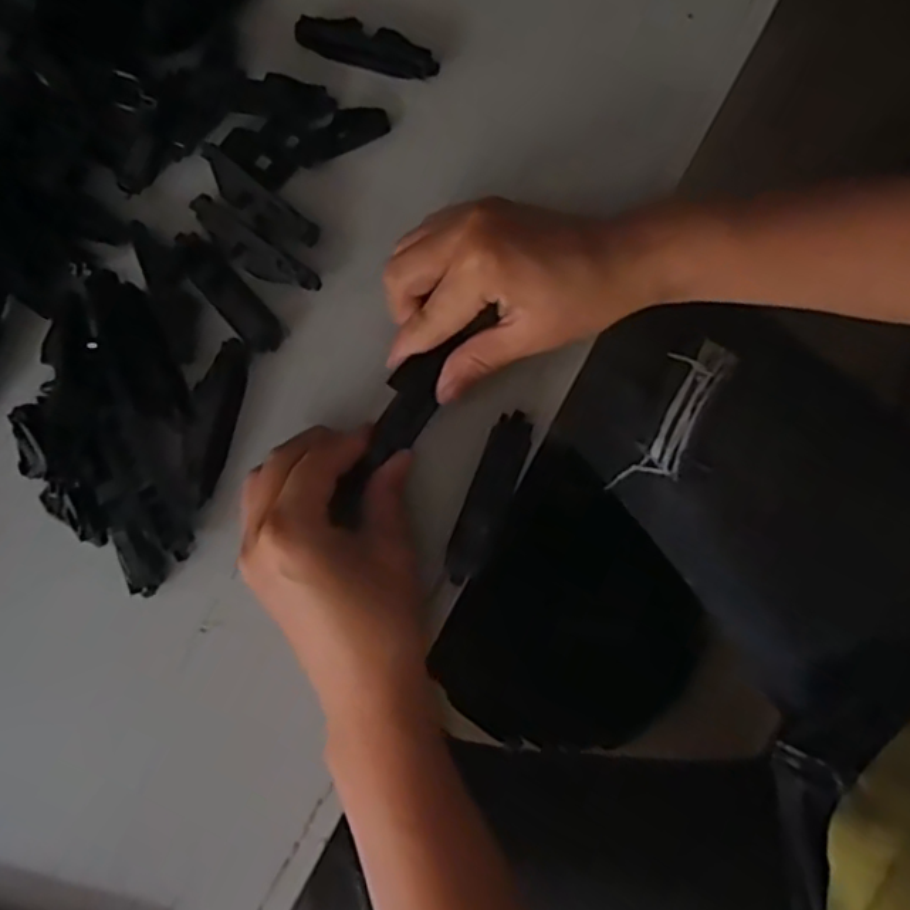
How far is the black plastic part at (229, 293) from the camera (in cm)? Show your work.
Opposite edges: (178, 236), (277, 349)
True span ≈ 7.6 cm
Span in the image = √((277 - 178)² + (349 - 236)²) = 150 px
Focal length ≈ 800 px
Depth = focal length × true span / span in the image = 800 × 7.6 / 150 = 40.5 cm
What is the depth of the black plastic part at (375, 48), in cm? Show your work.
Opposite edges: (294, 25), (439, 68)
True span ≈ 8.1 cm
Span in the image = √((439 - 294)² + (68 - 25)²) = 151 px
Depth = focal length × true span / span in the image = 800 × 8.1 / 151 = 42.9 cm
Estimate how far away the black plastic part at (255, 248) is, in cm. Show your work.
Opposite edges: (192, 201), (315, 290)
True span ≈ 7.7 cm
Span in the image = √((315 - 192)² + (290 - 201)²) = 152 px
Depth = focal length × true span / span in the image = 800 × 7.7 / 152 = 40.5 cm
